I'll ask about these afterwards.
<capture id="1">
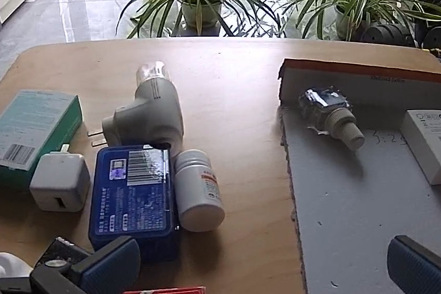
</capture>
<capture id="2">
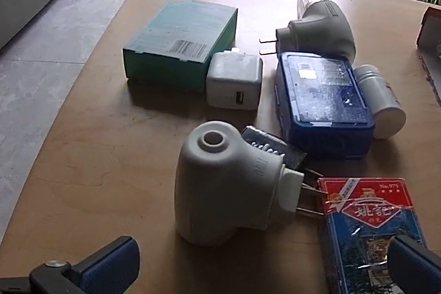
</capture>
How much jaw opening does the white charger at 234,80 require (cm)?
3.9 cm

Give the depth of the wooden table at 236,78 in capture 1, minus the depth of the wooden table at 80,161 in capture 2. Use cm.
17.1 cm

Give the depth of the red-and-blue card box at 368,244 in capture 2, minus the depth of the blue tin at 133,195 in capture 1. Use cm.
-4.7 cm

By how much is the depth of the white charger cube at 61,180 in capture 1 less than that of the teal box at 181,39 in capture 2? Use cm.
3.8 cm

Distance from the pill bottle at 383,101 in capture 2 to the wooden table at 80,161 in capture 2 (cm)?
21.1 cm

